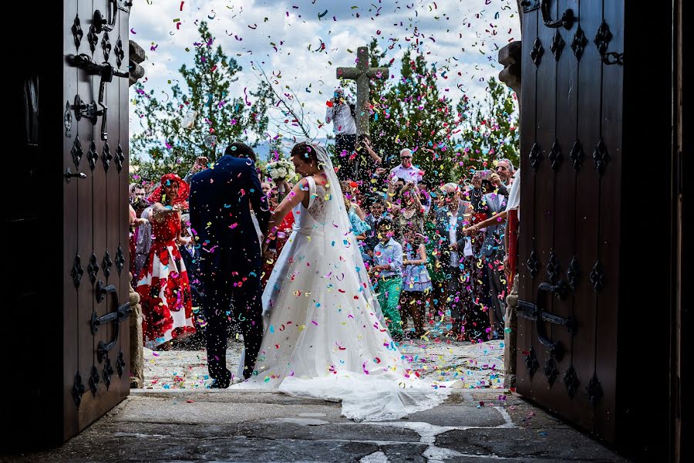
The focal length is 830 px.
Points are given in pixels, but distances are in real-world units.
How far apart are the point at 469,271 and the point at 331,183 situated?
319 centimetres

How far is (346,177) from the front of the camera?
11.9 m

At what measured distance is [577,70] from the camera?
4.22 meters

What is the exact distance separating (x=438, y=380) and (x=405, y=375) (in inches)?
23.6

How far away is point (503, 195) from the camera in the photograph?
8.89 m

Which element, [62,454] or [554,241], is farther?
[554,241]

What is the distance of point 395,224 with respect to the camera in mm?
9617

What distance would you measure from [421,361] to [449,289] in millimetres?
2095

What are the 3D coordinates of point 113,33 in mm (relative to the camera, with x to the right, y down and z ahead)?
(-1341, -1137, 4797)

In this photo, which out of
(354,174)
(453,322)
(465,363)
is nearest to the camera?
(465,363)

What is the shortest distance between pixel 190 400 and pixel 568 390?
2.23 m

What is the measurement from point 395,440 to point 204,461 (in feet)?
3.25

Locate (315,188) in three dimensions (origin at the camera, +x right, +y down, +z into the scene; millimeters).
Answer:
(-243, -333, 6492)

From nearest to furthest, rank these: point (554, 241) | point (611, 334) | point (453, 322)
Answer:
point (611, 334) → point (554, 241) → point (453, 322)

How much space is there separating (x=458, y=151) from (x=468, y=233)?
5.65 m

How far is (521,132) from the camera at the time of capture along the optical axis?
5.07m

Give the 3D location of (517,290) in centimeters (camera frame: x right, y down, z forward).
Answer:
(113, 39, 557)

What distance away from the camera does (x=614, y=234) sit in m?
3.75

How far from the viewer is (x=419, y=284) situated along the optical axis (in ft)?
30.9

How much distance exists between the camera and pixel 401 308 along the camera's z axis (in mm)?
9648

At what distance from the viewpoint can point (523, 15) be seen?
16.7ft

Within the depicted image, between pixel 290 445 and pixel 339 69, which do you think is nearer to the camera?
pixel 290 445

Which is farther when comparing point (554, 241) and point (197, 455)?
point (554, 241)
